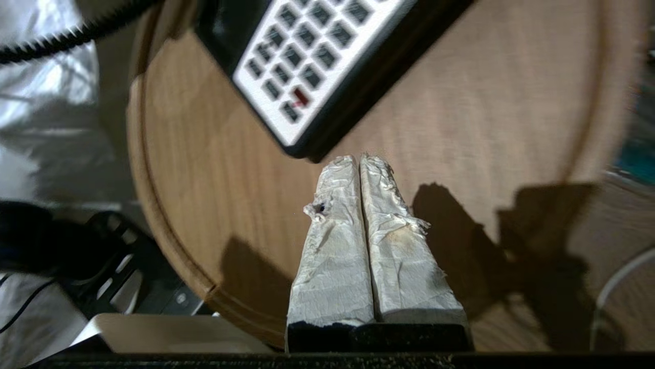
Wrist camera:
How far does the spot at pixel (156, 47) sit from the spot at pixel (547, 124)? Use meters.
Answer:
From the spot at pixel (547, 124) to the spot at pixel (156, 47) it is 0.356 meters.
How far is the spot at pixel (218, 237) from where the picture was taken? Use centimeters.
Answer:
The spot at pixel (218, 237) sits 29.6 centimeters from the camera.
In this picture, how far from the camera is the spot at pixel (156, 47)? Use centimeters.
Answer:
The distance between the lens and the spot at pixel (156, 47) is 33.8 centimeters.
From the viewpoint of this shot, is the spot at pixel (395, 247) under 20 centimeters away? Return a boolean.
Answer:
true
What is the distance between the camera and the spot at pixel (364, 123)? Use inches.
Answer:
The distance between the lens and the spot at pixel (364, 123) is 9.2 inches.
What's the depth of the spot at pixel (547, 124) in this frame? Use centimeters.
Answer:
The camera sees the spot at pixel (547, 124) at a depth of 18.2 centimeters.
